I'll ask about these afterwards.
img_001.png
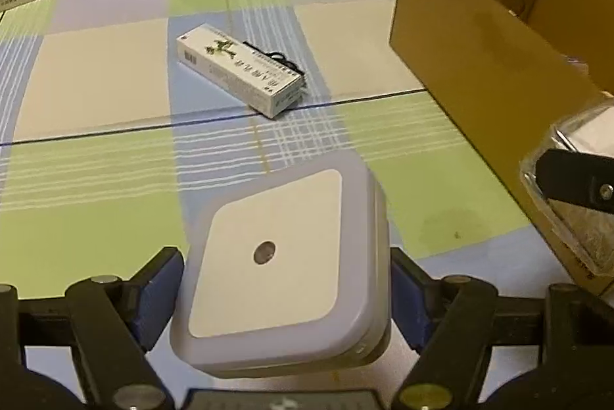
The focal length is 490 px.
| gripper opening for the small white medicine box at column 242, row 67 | 4.7 centimetres |
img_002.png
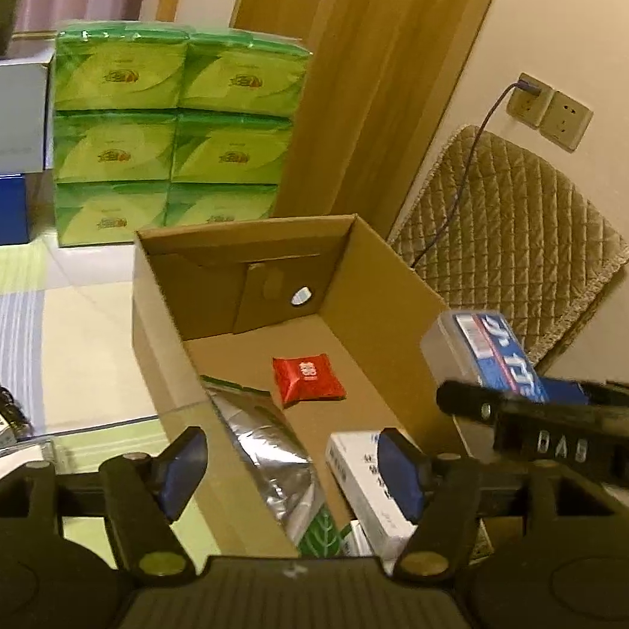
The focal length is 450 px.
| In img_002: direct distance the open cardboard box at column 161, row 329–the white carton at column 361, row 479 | 17.2 centimetres |
